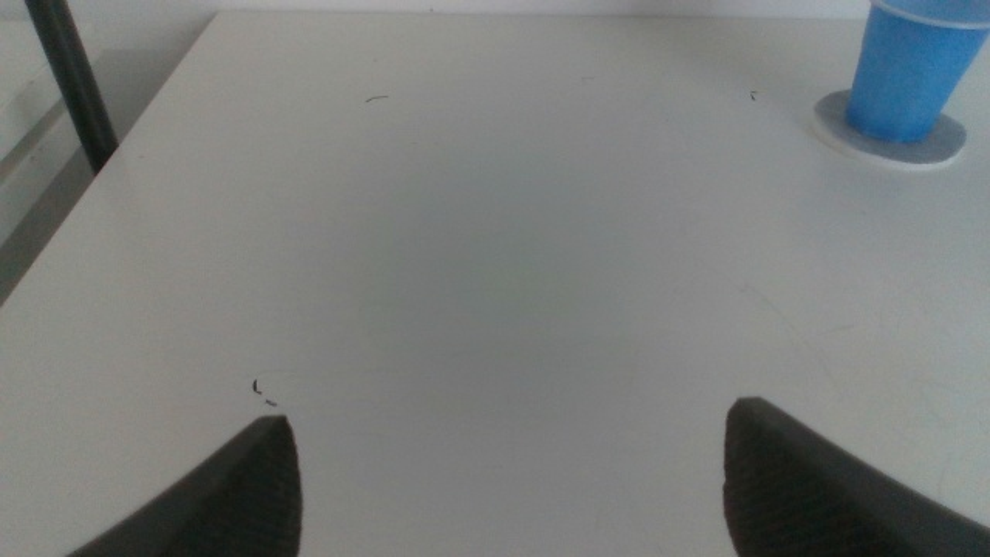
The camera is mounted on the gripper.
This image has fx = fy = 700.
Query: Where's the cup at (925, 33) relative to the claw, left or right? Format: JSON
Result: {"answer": "right"}
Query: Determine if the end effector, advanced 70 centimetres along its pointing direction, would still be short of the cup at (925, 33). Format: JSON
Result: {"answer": false}
